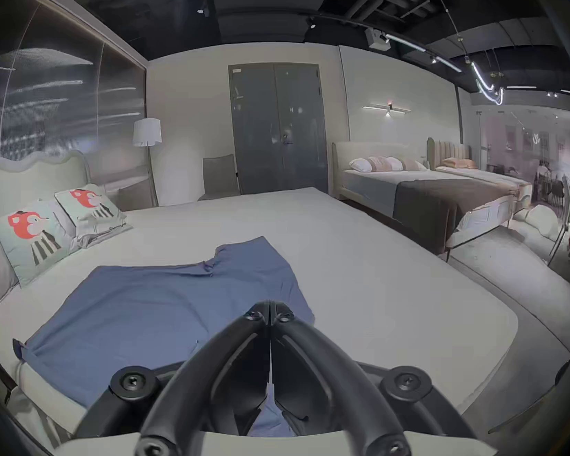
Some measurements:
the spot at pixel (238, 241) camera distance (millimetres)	647
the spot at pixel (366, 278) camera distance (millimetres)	419
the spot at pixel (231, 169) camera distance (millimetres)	2058
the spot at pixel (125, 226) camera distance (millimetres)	851
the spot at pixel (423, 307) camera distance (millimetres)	304
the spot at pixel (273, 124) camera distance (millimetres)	2657
